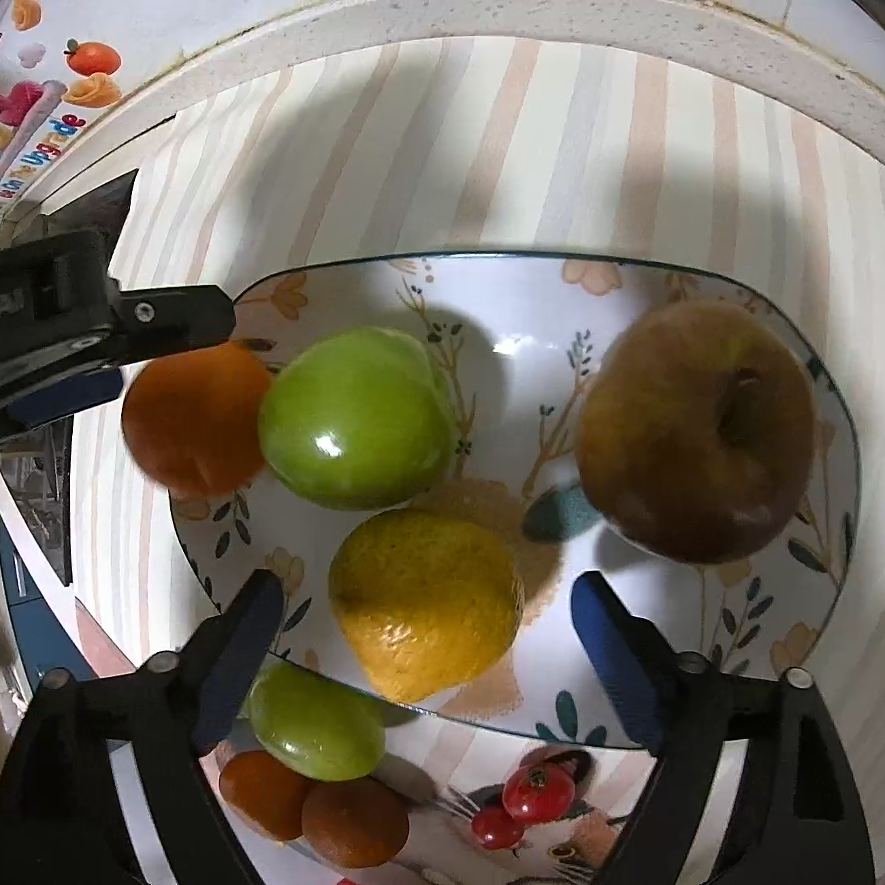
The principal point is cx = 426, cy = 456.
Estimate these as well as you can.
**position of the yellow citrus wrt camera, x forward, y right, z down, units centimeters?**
(9.9, 0.0, 3.5)

